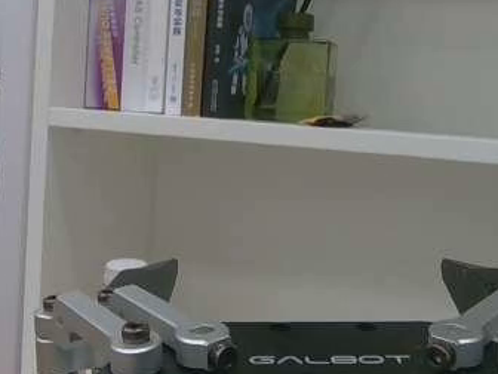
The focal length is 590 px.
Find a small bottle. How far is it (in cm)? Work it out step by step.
Location: (289, 66)
Opposite edges: (249, 64), (334, 69)
Size in pixels = sqrt((334 - 249)^2 + (69 - 64)^2) = 85 px
Actual size: about 9.1 cm
Distance = focal length * actual size / size in pixels = 590 * 9.1 / 85 = 63.2 cm
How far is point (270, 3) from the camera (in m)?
0.66
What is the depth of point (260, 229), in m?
0.76
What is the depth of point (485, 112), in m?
0.69
